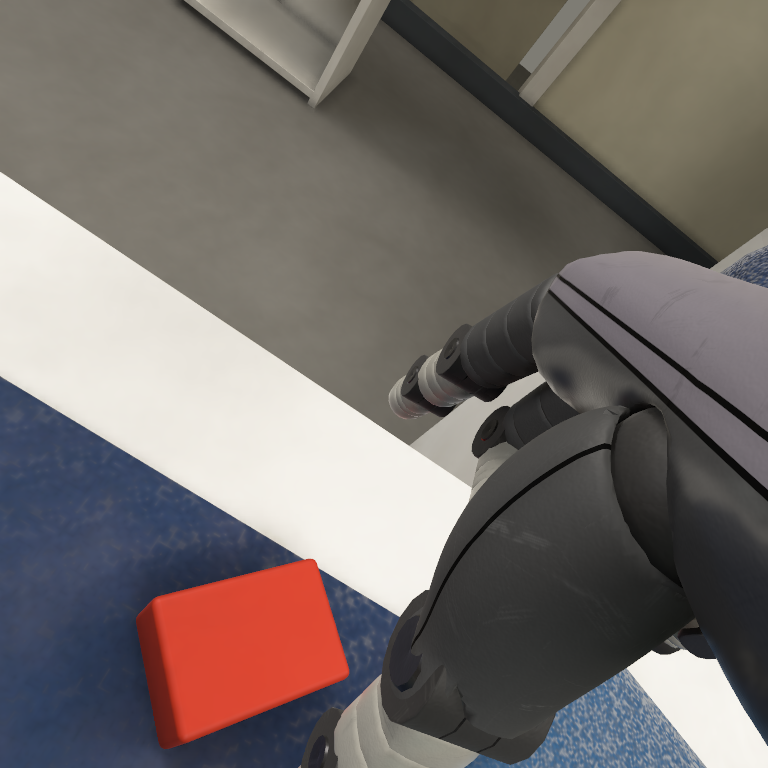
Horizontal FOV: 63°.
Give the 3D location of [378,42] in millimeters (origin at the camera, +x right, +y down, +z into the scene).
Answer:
(-20, -1238, 2272)

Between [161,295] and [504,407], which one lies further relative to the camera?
[161,295]

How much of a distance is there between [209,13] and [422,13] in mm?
959

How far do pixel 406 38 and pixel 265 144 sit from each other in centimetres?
111.1

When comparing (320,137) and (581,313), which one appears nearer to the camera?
(581,313)

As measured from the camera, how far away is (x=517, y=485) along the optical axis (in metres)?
0.08

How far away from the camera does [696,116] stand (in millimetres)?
2319

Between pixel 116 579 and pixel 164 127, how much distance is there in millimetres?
1448

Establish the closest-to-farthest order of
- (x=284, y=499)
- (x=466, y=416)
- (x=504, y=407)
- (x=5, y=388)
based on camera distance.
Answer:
1. (x=504, y=407)
2. (x=5, y=388)
3. (x=284, y=499)
4. (x=466, y=416)

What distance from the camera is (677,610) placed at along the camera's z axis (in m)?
0.07

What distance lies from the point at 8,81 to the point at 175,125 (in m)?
0.34

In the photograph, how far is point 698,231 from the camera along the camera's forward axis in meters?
2.60

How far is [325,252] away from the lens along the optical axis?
60.53 inches

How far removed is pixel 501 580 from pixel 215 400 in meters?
0.26

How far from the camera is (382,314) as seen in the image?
1.53 m

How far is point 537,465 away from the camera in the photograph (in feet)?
0.26

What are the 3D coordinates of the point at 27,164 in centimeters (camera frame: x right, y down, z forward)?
(-69.1, -42.5, 121.4)

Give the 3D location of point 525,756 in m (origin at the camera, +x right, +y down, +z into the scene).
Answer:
(0.021, 0.056, 0.094)

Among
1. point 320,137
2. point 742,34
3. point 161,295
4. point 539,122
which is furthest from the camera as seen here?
point 539,122

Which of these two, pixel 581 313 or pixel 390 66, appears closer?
pixel 581 313

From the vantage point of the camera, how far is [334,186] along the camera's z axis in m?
1.69

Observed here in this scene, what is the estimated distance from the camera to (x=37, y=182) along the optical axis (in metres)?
1.21

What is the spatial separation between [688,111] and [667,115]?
71mm
